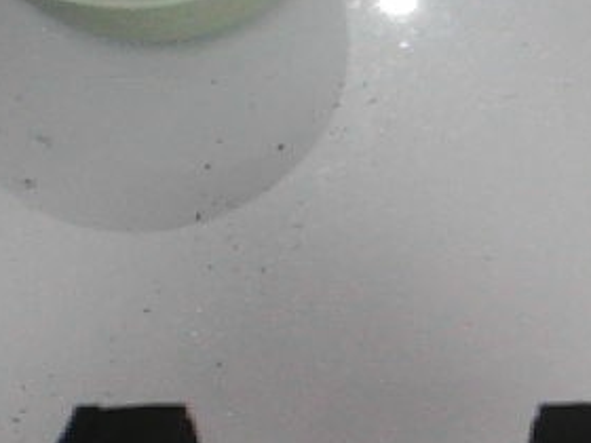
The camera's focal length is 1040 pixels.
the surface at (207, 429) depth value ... 31.1 centimetres
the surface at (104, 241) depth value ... 33.3 centimetres
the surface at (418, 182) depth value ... 33.7 centimetres
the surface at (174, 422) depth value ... 10.8 centimetres
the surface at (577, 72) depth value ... 34.9 centimetres
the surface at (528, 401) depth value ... 31.1 centimetres
